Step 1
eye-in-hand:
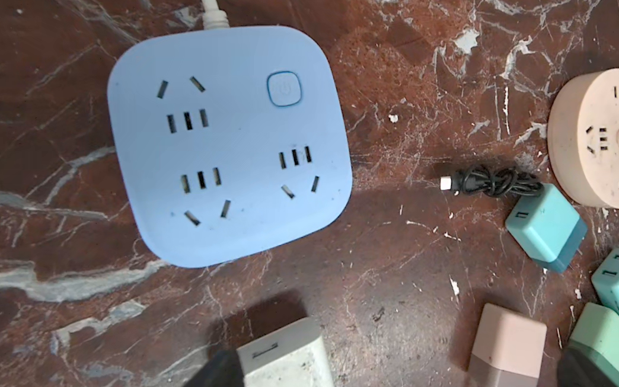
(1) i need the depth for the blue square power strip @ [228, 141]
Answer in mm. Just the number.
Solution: 192
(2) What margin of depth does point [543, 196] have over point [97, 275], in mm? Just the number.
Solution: 33
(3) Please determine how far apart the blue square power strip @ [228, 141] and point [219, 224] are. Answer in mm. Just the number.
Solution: 35
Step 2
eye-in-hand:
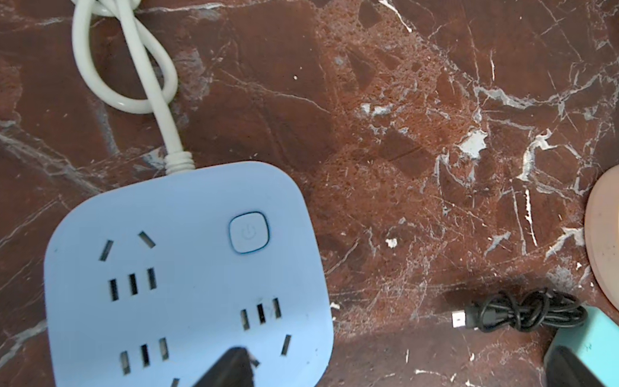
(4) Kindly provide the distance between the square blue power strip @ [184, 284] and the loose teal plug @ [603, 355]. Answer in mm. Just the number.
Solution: 211
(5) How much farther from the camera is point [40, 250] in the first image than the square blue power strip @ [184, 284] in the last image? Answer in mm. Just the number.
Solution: 31
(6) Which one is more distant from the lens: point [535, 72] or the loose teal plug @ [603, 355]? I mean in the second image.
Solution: point [535, 72]
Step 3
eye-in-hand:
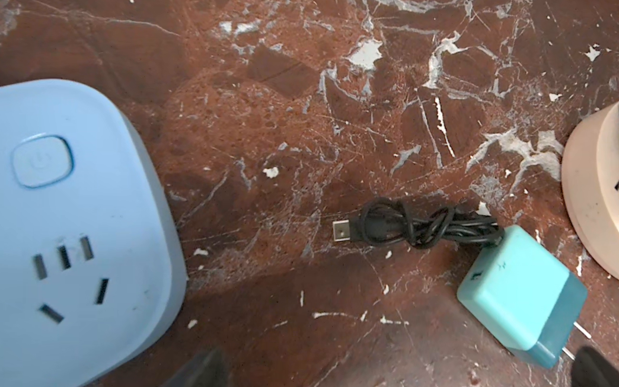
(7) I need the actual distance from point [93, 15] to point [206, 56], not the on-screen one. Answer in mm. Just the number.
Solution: 50
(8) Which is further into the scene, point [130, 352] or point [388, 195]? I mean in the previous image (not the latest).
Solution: point [388, 195]
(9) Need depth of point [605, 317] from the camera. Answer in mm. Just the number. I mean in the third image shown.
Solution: 191
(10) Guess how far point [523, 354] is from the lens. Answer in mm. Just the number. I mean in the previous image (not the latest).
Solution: 218
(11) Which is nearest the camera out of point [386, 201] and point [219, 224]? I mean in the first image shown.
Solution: point [219, 224]
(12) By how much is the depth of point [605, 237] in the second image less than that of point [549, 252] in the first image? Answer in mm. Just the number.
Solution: 34
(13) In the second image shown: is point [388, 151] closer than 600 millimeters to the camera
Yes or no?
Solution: Yes.
